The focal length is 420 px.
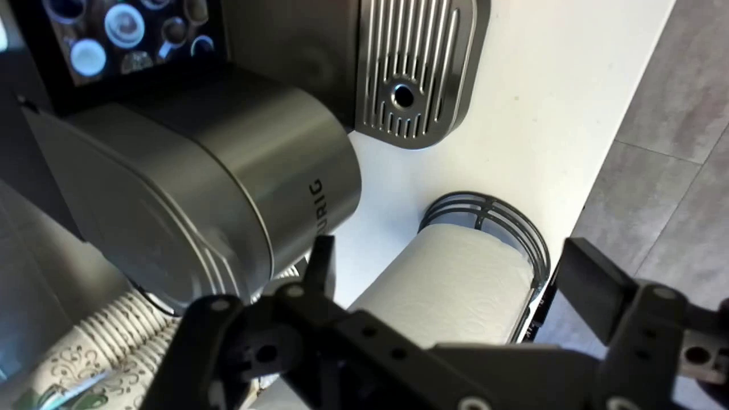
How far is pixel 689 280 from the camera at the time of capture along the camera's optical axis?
1.204 meters

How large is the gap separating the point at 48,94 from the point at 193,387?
0.213 m

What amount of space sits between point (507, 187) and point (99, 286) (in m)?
0.666

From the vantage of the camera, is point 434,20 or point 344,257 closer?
point 434,20

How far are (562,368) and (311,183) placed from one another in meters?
0.187

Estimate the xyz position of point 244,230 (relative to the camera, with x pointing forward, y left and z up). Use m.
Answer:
(0.215, 0.063, -0.012)

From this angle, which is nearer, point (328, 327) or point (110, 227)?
point (328, 327)

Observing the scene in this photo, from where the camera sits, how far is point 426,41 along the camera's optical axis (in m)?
0.392

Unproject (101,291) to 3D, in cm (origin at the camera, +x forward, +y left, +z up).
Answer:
(70.5, 44.9, -14.4)

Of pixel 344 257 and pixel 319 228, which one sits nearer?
pixel 319 228

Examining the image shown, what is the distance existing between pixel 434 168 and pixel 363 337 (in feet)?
1.378

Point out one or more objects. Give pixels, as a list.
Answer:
- wire stand [487, 205]

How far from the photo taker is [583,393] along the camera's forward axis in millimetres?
81

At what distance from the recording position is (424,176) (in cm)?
50.8

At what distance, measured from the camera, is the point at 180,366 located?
0.086 metres

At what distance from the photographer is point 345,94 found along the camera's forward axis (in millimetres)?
470

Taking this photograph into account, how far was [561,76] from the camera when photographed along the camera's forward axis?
0.375 m

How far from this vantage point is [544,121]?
40.2cm
